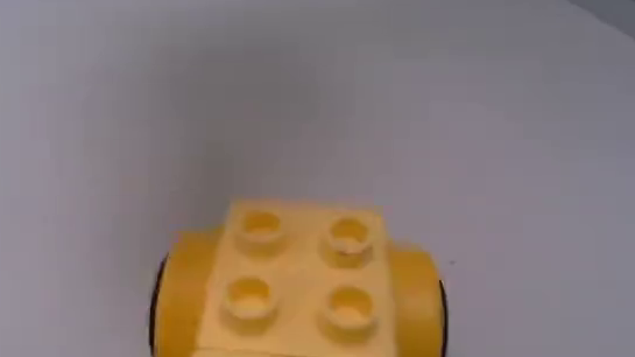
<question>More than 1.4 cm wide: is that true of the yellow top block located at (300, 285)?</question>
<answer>yes</answer>
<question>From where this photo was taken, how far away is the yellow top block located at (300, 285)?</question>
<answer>0.078 m</answer>
